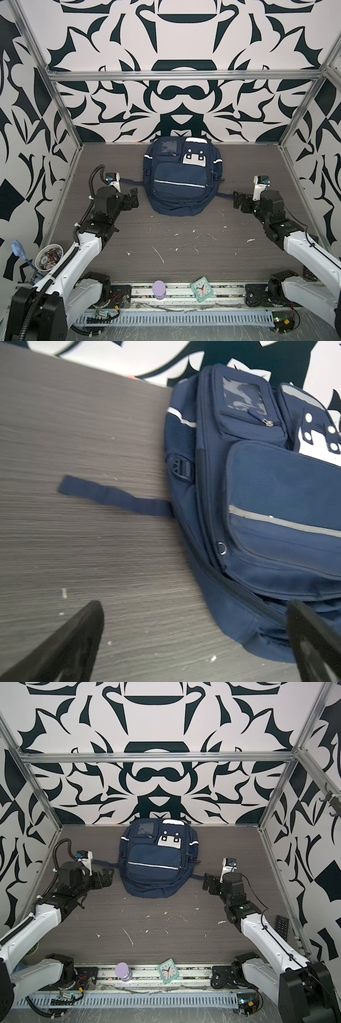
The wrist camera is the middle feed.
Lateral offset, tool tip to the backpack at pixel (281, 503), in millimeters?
right 118
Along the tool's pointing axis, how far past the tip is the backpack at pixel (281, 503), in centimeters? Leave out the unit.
15.7
